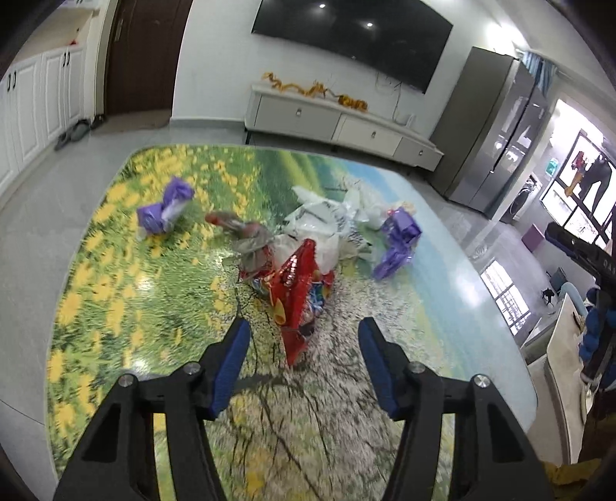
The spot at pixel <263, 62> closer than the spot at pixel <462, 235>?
Yes
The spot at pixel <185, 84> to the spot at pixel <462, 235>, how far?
Roughly 8.0 feet
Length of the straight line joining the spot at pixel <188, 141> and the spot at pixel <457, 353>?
Roughly 5.7 feet
